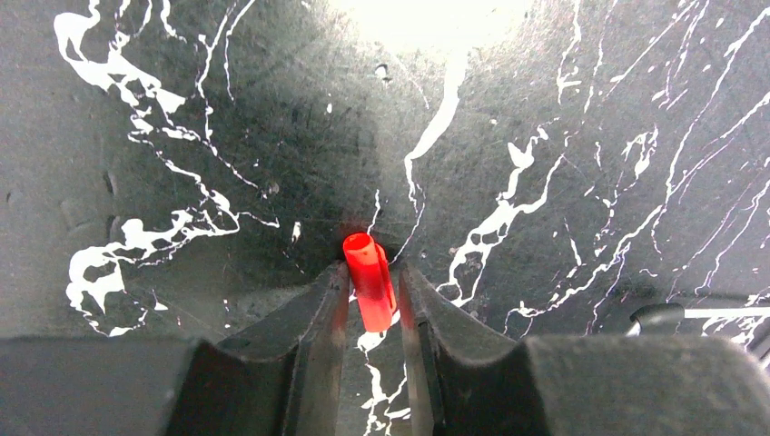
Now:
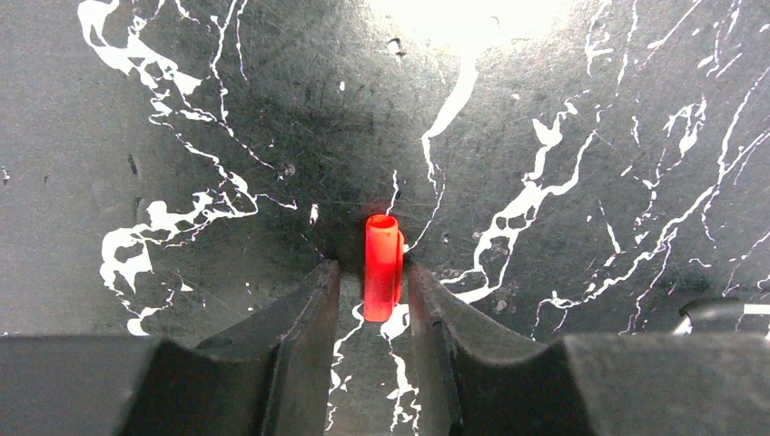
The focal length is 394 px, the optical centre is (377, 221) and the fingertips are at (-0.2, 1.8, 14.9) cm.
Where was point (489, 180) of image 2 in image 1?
[466, 199]
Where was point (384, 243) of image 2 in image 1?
[364, 260]
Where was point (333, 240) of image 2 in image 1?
[315, 256]
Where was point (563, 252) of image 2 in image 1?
[531, 266]
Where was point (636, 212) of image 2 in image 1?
[596, 228]
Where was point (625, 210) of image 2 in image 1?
[586, 226]
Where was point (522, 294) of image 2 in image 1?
[492, 305]
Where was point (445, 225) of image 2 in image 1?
[423, 242]
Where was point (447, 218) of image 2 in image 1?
[425, 235]
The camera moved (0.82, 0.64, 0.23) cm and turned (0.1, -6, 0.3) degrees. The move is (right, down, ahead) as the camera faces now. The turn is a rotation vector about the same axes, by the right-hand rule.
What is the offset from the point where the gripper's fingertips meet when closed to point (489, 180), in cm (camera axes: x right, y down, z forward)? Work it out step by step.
Same point in image 1: (466, 199)
Lens distortion: small
Without the rotation = (466, 199) rotated by (-0.1, 6, -0.3) degrees = (510, 198)
Shift in x = 510 − 489 = 21 px
Pixels from centre = 510 − 377 = 133 px
Depth = (focal length × move right − pixels from centre × move ahead) / shift = (394 × 0.82 − 133 × 0.23) / 21 = (323.08 − 30.59) / 21 = 292.49 / 21 = 13.9 cm
Right of the camera = (x − centre x) × depth / focal length = (489 − 377) × 13.9 / 394 = 4.0 cm
Down from the camera = (y − centre y) × depth / focal length = (180 − 221) × 13.9 / 394 = -1.4 cm
Offset = (right, down, depth) − fingertips = (4.0, -1.4, 13.9) − (-0.2, 1.8, 14.9) = (4.2, -3.2, -1.0) cm
Between the fingers? no
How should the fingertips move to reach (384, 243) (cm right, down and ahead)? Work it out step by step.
Same point in image 1: (364, 260)
Lens distortion: small
Without the rotation = (364, 260) rotated by (-0.1, 6, -0.3) degrees = (406, 261)
Shift in x = 406 − 384 = 22 px
Pixels from centre = 406 − 377 = 29 px
Depth = (focal length × move right − pixels from centre × move ahead) / shift = (394 × 0.82 − 29 × 0.23) / 22 = (323.08 − 6.67) / 22 = 316.41 / 22 = 14.4 cm
Right of the camera = (x − centre x) × depth / focal length = (384 − 377) × 14.4 / 394 = 0.3 cm
Down from the camera = (y − centre y) × depth / focal length = (243 − 221) × 14.4 / 394 = 0.8 cm
Offset = (right, down, depth) − fingertips = (0.3, 0.8, 14.4) − (-0.2, 1.8, 14.9) = (0.5, -1.0, -0.5) cm
Between the fingers? maybe
